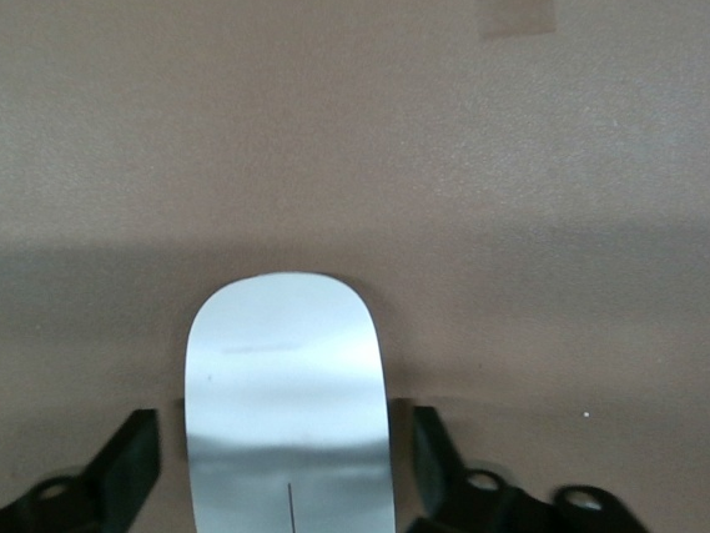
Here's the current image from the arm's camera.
How far are the pincers' tips from the white oval mouse at x=286, y=371?
Answer:
Around 3.3 centimeters, I'd say.
